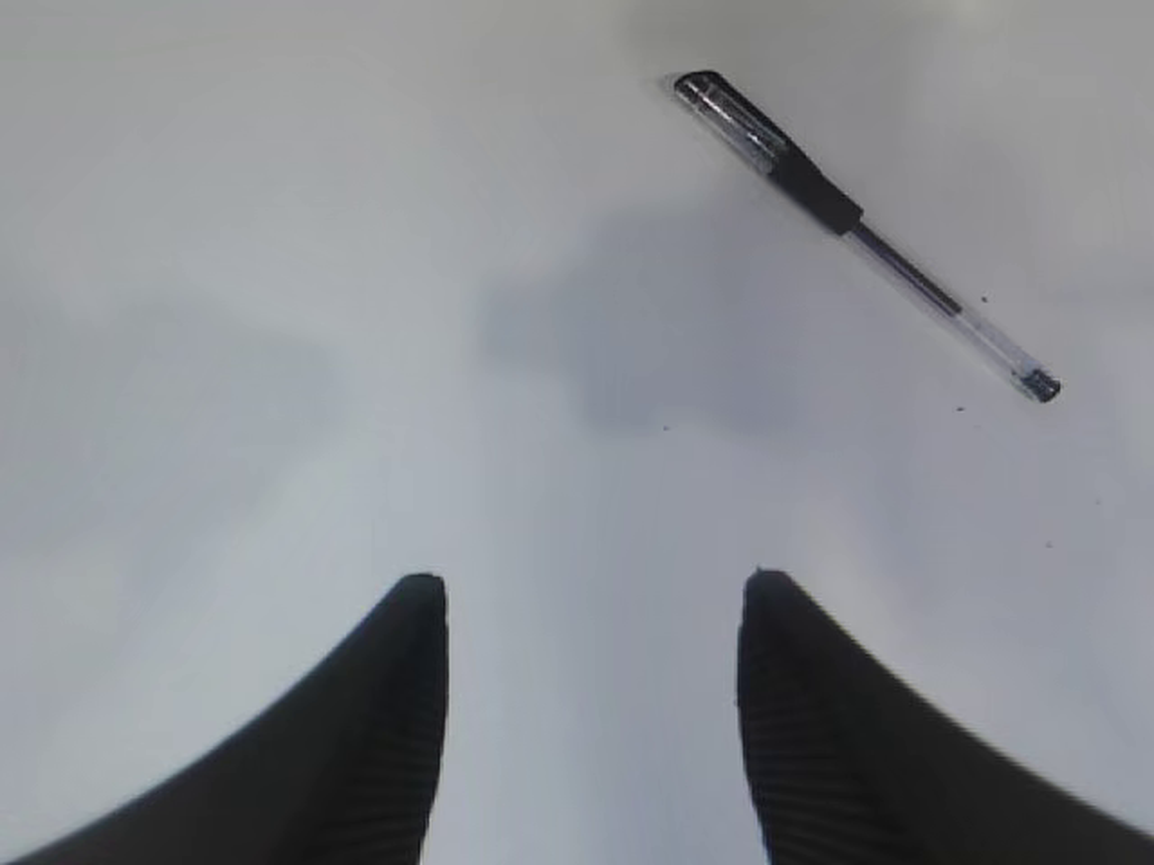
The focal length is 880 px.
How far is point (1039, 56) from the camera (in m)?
0.288
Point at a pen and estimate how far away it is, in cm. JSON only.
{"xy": [731, 116], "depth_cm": 26.9}
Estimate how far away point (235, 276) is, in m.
0.250
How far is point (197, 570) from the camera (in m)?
0.245
